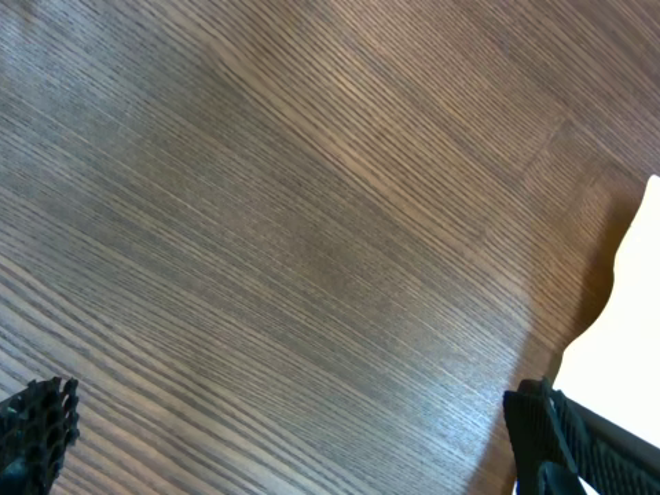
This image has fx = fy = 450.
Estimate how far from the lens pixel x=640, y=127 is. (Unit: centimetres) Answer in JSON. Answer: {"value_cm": 26.0}
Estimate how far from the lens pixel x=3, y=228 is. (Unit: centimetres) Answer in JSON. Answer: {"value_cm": 18.0}
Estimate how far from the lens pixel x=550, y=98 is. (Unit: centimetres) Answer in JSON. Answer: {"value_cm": 24.3}
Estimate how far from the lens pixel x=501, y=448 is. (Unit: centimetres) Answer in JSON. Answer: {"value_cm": 25.9}
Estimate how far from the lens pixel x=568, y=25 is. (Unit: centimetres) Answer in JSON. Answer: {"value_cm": 24.1}
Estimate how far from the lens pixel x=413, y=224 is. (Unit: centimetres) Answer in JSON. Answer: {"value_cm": 23.1}
